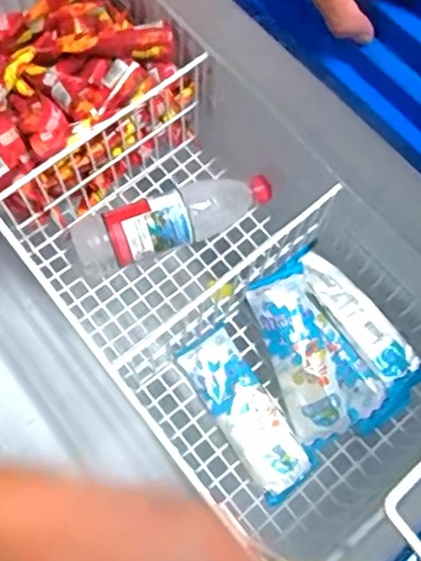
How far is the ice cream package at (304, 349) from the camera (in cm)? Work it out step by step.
Opposite edges: (269, 275), (328, 439)
True span ≈ 18.2 cm
Span in pixels = √((328 - 269)² + (439 - 275)²) = 174 px
Focal length ≈ 640 px
Depth = focal length × true span / span in pixels = 640 × 18.2 / 174 = 66.9 cm
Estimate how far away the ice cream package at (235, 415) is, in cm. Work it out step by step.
Opposite edges: (198, 338), (295, 486)
True span ≈ 18.2 cm
Span in pixels = √((295 - 198)² + (486 - 338)²) = 177 px
Depth = focal length × true span / span in pixels = 640 × 18.2 / 177 = 65.8 cm
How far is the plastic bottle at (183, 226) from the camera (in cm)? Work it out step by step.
Opposite edges: (72, 257), (269, 181)
True span ≈ 23.5 cm
Span in pixels = √((269 - 72)² + (257 - 181)²) = 211 px
Depth = focal length × true span / span in pixels = 640 × 23.5 / 211 = 71.3 cm
